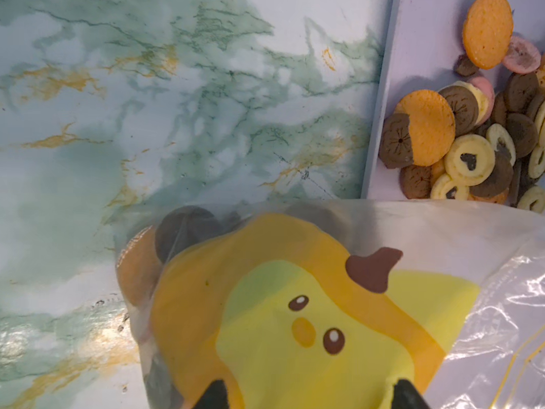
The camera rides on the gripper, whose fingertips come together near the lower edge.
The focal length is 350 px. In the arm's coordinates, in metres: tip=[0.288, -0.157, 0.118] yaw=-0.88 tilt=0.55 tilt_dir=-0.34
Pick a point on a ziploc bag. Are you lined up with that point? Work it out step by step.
Ziploc bag: at (309, 302)
Going straight down, the gripper lands at: (303, 398)
Error right in the image ≈ 0.011 m
Error up in the image ≈ 0.017 m
Image right, in the arm's axes = (cos(yaw), sin(yaw)) = (cos(-0.88), sin(-0.88)) = (0.637, -0.771)
Image up, in the arm's axes = (-sin(yaw), cos(yaw)) = (0.771, 0.637)
Move = error right * image right + error up * image up = 0.011 * (0.637, -0.771) + 0.017 * (0.771, 0.637) = (0.020, 0.002) m
New position = tip + move = (0.288, -0.157) + (0.020, 0.002) = (0.308, -0.155) m
Distance to move = sqrt(0.020^2 + 0.002^2) = 0.02010 m
Lined up (within 0.02 m)? 0.02010 >= 0.02, so no
